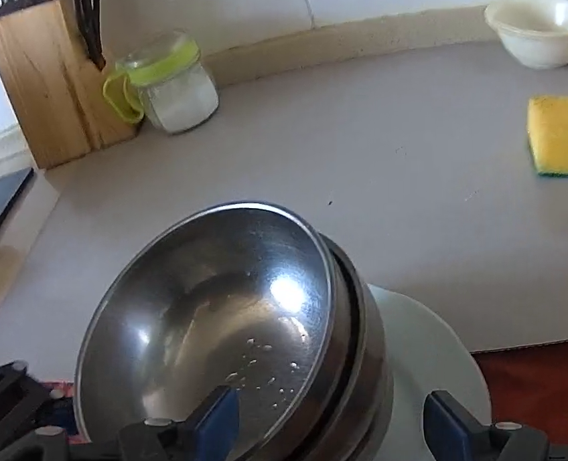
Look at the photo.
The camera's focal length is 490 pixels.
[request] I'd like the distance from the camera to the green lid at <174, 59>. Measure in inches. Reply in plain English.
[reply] Relative to the camera, the green lid at <174, 59> sits at a depth of 19.0 in.
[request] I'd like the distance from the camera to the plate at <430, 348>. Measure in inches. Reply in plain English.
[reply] Relative to the camera, the plate at <430, 348> sits at a depth of 9.1 in.
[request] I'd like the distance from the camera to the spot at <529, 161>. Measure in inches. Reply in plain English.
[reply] Relative to the camera, the spot at <529, 161> sits at a depth of 13.5 in.
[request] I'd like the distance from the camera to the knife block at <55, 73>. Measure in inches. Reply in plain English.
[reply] Relative to the camera, the knife block at <55, 73> sits at a depth of 20.0 in.
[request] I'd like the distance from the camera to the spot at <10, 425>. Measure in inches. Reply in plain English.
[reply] Relative to the camera, the spot at <10, 425> sits at a depth of 7.3 in.
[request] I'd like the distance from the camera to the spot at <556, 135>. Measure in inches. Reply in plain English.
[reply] Relative to the camera, the spot at <556, 135> sits at a depth of 12.0 in.
